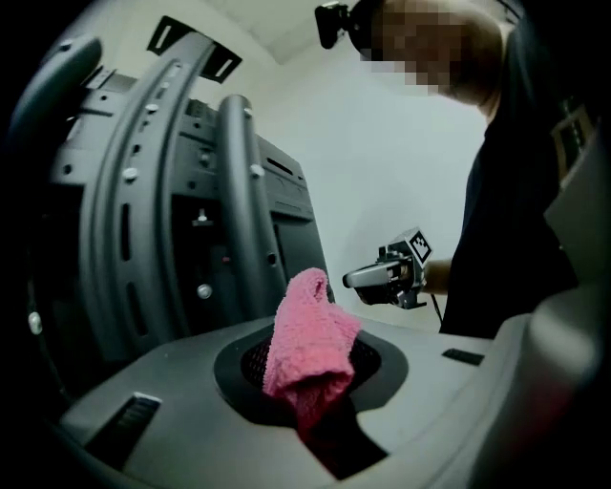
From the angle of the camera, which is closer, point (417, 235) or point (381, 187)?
point (417, 235)

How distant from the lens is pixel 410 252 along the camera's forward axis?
0.255 m

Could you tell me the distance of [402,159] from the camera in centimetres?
50.5

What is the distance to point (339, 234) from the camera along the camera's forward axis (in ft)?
2.155

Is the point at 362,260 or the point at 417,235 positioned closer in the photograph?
the point at 417,235

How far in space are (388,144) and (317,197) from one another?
417mm

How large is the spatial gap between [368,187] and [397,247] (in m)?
0.402

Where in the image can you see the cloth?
[310, 339]

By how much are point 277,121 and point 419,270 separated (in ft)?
3.642

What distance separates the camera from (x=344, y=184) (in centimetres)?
62.8

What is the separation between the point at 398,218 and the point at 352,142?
1.374ft

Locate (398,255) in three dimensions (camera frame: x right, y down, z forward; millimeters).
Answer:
(194, 25, 273)

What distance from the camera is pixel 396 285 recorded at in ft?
0.861

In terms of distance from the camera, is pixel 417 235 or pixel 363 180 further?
pixel 363 180

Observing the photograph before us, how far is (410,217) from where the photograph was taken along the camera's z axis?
515 millimetres

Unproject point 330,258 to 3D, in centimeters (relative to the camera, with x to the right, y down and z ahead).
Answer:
(11.7, 7.1, 68.5)

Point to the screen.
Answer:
[287,215]

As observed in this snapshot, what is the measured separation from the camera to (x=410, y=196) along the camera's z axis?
1.677 ft

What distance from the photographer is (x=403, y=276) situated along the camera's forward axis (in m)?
0.252
